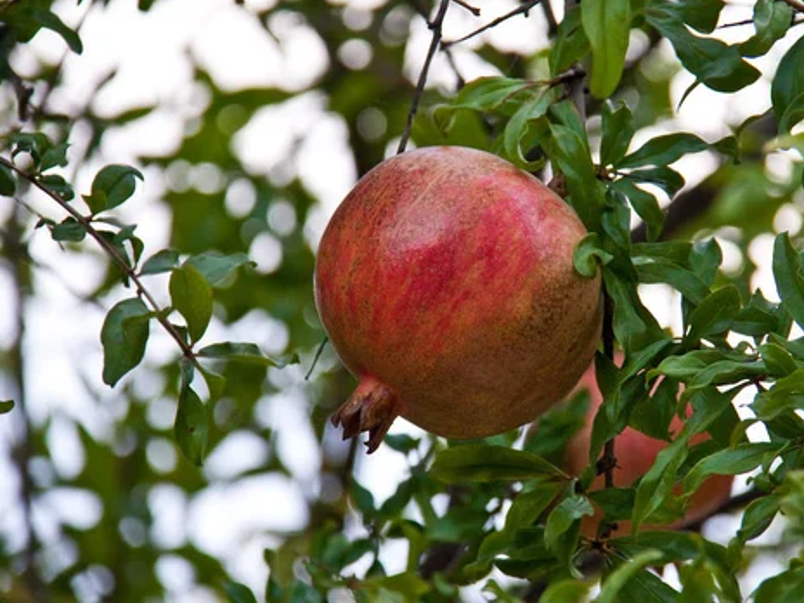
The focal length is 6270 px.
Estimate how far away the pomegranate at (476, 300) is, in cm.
186.6
